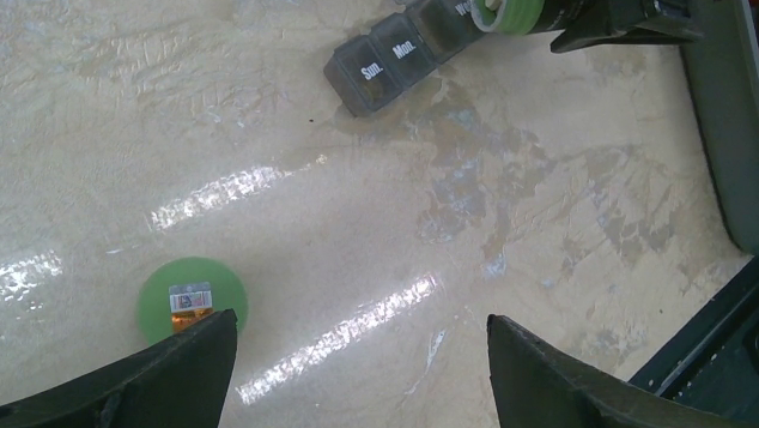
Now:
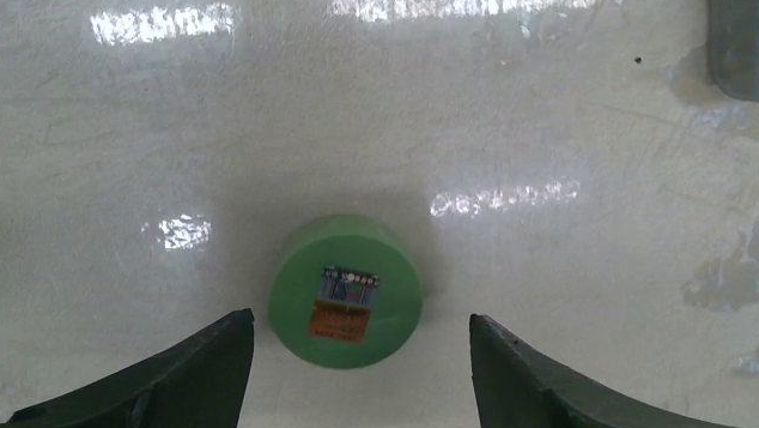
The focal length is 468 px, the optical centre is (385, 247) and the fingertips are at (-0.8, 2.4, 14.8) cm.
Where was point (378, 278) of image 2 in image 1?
[209, 283]
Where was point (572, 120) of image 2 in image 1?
[292, 161]
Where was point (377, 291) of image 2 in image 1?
[211, 292]
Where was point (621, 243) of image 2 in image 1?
[361, 221]
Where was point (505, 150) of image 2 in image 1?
[261, 190]
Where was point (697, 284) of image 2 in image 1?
[422, 230]
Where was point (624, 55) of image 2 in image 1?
[302, 120]
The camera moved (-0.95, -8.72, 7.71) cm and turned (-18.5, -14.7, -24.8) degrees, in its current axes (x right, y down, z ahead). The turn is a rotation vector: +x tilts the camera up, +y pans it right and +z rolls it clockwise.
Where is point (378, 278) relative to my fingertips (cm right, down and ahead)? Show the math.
Match in image 1: (209, 283)
Lens distortion: small
With the camera's turn undone = (209, 283) rotated by (18.5, 14.7, 24.8) degrees = (362, 84)
Parallax in y = 84 - 278 = -194 px
Pixels from centre = 84 - 247 = -163 px
Depth = (focal length * move down - pixels from centre * move ahead) / parallax = (468 * (-8.72) - (-163) * 7.71) / (-194) = (-4080.96 - (-1256.73)) / (-194) = -2824.23 / (-194) = 14.6 cm
Right of the camera = (x - centre x) * depth / focal length = (378 - 385) * 14.6 / 468 = -0.2 cm
Down from the camera = (y - centre y) * depth / focal length = (278 - 247) * 14.6 / 468 = 1.0 cm
From the fingertips = (right, down, depth) - fingertips = (-0.2, 1.0, 14.6) - (-0.8, 2.4, 14.8) = (0.6, -1.4, -0.2) cm
Is that point where the fingertips would close? maybe
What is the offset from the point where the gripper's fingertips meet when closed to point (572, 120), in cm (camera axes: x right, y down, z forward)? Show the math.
Match in image 1: (292, 161)
Lens distortion: small
With the camera's turn undone = (292, 161) rotated by (18.5, 14.7, 24.8) degrees = (492, -15)
Parallax in y = -15 - 120 = -135 px
Pixels from centre = -15 - 247 = -262 px
Depth = (focal length * move down - pixels from centre * move ahead) / parallax = (468 * (-8.72) - (-262) * 7.71) / (-135) = (-4080.96 - (-2020.02)) / (-135) = -2060.94 / (-135) = 15.3 cm
Right of the camera = (x - centre x) * depth / focal length = (572 - 385) * 15.3 / 468 = 6.1 cm
Down from the camera = (y - centre y) * depth / focal length = (120 - 247) * 15.3 / 468 = -4.2 cm
From the fingertips = (right, down, depth) - fingertips = (6.1, -4.2, 15.3) - (-0.8, 2.4, 14.8) = (6.9, -6.6, 0.5) cm
Is that point where the fingertips would close? no
